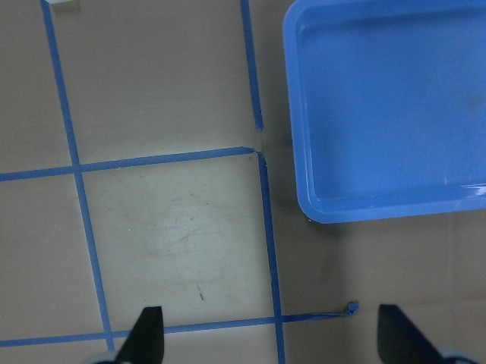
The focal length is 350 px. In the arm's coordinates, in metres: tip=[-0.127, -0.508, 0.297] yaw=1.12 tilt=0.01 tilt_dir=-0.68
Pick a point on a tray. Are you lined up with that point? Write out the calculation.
Tray: at (387, 75)
Going straight down, the gripper lands at: (256, 197)
Error right in the image ≈ 0.165 m
Error up in the image ≈ 0.151 m
Image right, in the arm's axes = (cos(yaw), sin(yaw)) = (cos(1.12), sin(1.12)) = (0.436, 0.900)
Image up, in the arm's axes = (-sin(yaw), cos(yaw)) = (-0.900, 0.436)
Move = error right × image right + error up × image up = 0.165 × (0.436, 0.900) + 0.151 × (-0.900, 0.436) = (-0.064, 0.214) m
Target = tip + move = (-0.127, -0.508) + (-0.064, 0.214) = (-0.191, -0.294) m
Length of the move = √((-0.064)² + 0.214²) = 0.223 m
Lined up (within 0.02 m)? 0.223 ≥ 0.02, so no
